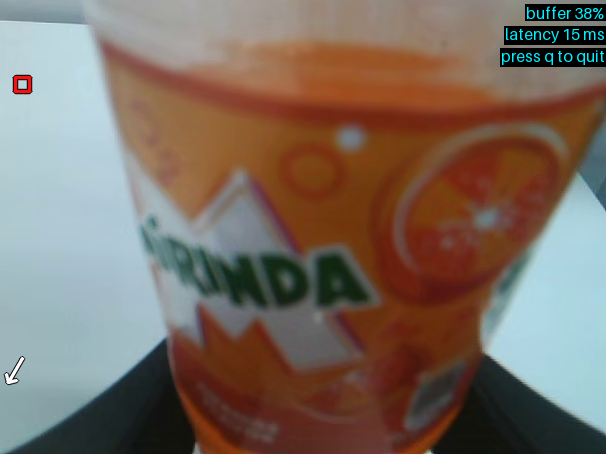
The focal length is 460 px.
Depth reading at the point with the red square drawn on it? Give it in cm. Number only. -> 36.8
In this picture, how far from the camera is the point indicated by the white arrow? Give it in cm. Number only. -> 17.9
